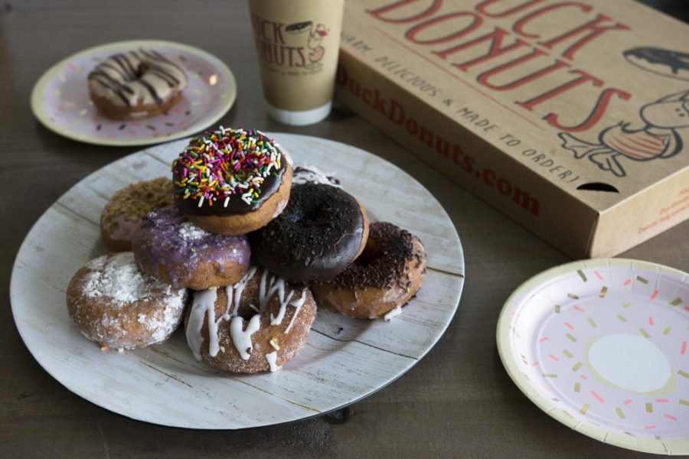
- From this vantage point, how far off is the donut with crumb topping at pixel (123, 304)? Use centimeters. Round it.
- 68 cm
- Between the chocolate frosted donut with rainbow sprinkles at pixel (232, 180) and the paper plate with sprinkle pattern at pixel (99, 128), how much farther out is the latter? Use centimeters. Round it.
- 21 cm
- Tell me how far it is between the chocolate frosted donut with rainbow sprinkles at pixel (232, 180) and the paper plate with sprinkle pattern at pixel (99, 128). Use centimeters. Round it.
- 26 cm
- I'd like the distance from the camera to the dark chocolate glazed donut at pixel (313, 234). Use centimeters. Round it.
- 69 cm
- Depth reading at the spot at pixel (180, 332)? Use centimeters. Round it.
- 71 cm
